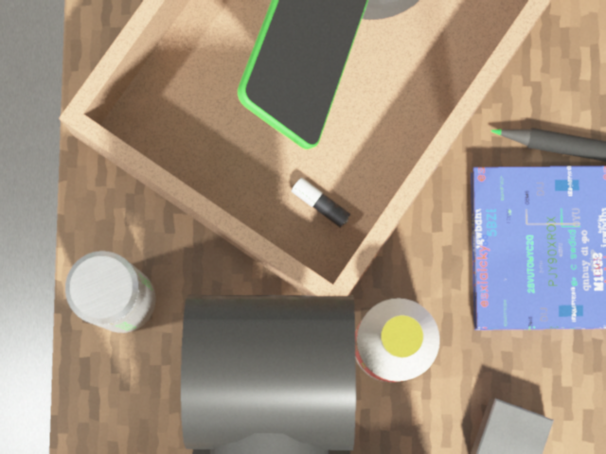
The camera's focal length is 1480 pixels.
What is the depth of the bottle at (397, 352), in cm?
108.3
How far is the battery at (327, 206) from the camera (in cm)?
119.8
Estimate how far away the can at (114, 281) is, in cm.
106.3
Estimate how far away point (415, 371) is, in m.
1.082
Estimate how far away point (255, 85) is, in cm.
107.2
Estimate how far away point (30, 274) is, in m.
2.068
